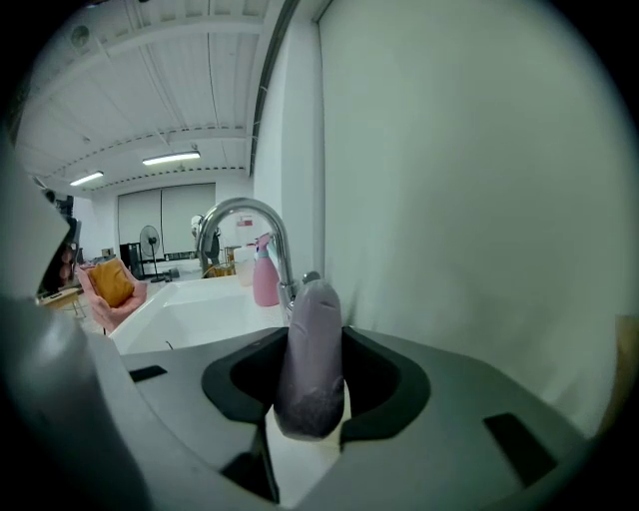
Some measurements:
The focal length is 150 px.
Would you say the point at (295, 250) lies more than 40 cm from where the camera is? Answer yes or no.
yes
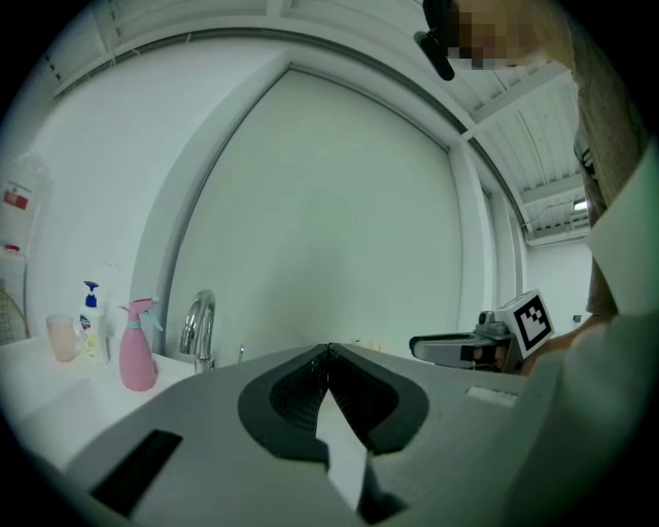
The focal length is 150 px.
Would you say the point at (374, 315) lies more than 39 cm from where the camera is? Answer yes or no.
yes
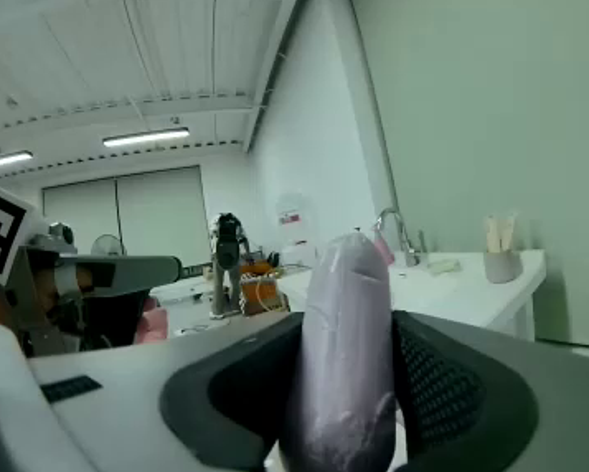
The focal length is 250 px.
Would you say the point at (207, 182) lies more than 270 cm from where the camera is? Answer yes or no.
yes
